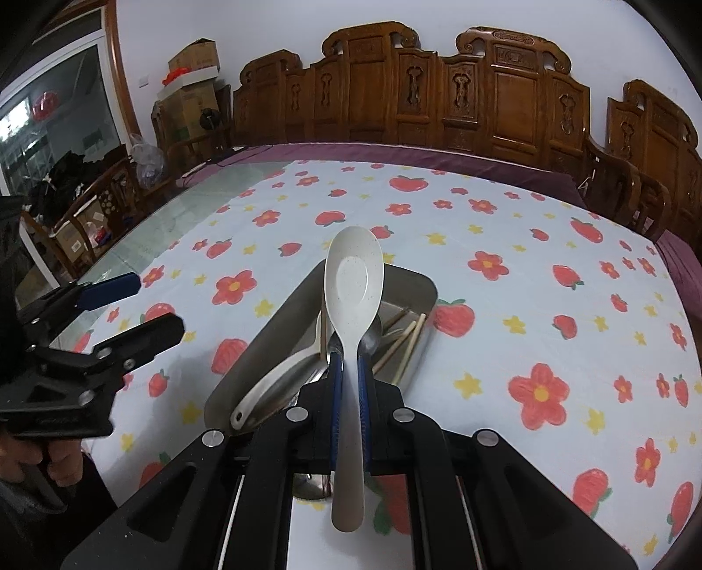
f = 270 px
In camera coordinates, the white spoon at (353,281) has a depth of 14.2 cm.
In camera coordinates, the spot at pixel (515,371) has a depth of 21.5 cm.
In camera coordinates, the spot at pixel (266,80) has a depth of 124.4 cm.
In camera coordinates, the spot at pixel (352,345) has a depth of 13.1 cm.
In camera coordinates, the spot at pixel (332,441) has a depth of 7.2 cm.
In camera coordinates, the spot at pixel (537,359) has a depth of 21.8 cm.
